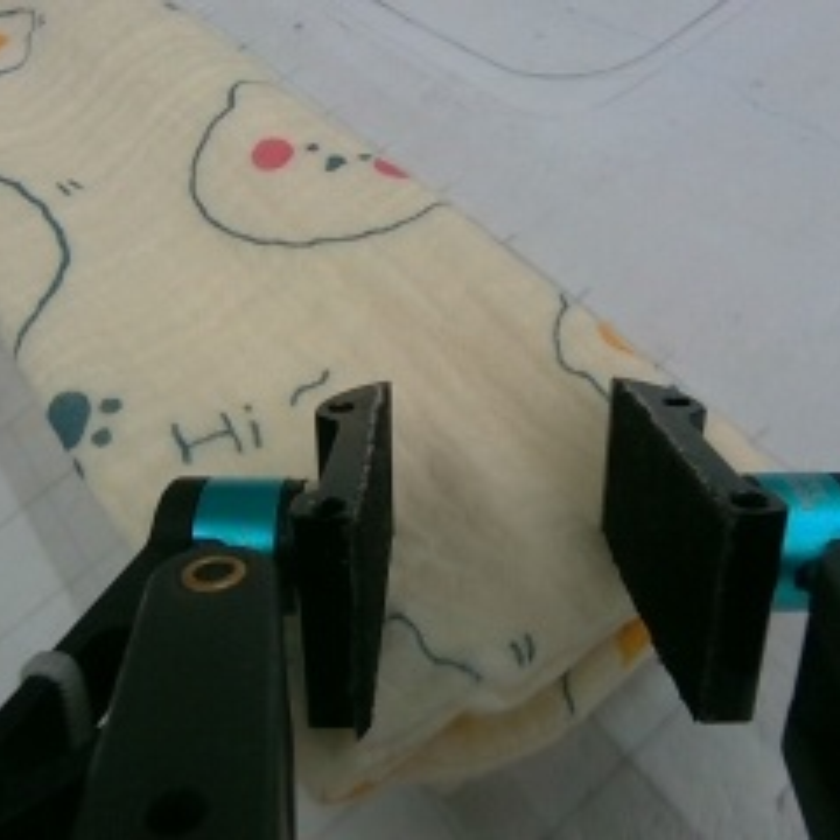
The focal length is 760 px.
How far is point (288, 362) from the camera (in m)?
0.117
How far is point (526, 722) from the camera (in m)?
0.091
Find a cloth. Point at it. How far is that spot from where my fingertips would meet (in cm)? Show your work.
Where the fingertips would meet: at (482, 463), depth ~ 11.2 cm
Cloth: at (215, 267), depth ~ 13.3 cm
Forward = object depth - fingertip depth = 13.3 - 11.2 = 2.1 cm
Right of the fingertips ~ -4.5 cm
Down from the fingertips ~ -3.3 cm
Distance = sqrt(forward**2 + right**2 + down**2) = sqrt(2.1**2 + (-4.5)**2 + (-3.3)**2) = 6.0 cm
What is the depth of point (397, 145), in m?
0.163
